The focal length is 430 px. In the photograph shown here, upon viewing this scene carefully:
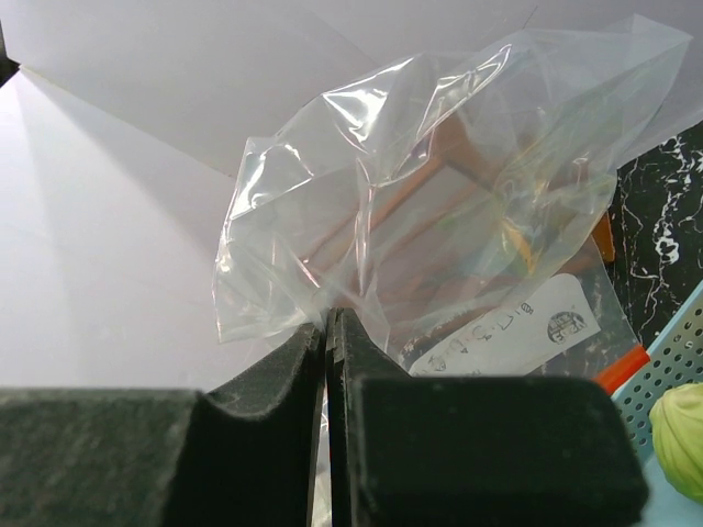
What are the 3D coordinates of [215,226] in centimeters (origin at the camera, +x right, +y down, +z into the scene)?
(-27.8, -8.3, 88.0)

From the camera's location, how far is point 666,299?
1.631 feet

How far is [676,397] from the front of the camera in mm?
363

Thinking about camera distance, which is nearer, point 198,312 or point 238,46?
point 238,46

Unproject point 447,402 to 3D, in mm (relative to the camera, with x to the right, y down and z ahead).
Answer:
(7, 10, 33)

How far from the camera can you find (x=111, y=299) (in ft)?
2.448

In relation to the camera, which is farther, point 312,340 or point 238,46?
point 238,46

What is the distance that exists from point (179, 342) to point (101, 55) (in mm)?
528

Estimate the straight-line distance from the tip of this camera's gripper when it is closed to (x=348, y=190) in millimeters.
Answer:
46

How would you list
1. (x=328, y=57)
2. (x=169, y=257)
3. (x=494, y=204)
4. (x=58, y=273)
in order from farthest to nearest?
1. (x=169, y=257)
2. (x=58, y=273)
3. (x=328, y=57)
4. (x=494, y=204)

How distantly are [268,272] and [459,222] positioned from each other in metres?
0.076

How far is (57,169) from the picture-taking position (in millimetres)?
759

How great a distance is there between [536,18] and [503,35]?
0.143 ft

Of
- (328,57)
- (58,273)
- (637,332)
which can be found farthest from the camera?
(58,273)

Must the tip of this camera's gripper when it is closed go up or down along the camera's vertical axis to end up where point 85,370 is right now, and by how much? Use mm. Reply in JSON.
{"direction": "down", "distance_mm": 151}

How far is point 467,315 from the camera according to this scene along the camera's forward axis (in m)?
0.187

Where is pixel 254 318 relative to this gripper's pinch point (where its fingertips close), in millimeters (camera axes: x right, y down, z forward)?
(-27, 2, 7)

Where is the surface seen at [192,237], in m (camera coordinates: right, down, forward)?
(-0.314, -0.059, 0.849)

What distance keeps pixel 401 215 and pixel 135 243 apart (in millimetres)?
758

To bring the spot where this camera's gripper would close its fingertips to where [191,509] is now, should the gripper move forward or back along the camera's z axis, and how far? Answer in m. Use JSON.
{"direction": "back", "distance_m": 0.114}

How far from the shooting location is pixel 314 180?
6.15 inches

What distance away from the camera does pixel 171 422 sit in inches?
1.29

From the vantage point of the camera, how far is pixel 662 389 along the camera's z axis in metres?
0.411

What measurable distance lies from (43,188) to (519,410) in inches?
35.73

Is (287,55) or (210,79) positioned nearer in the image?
(287,55)

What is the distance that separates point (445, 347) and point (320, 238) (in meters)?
0.073

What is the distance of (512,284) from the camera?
0.183m
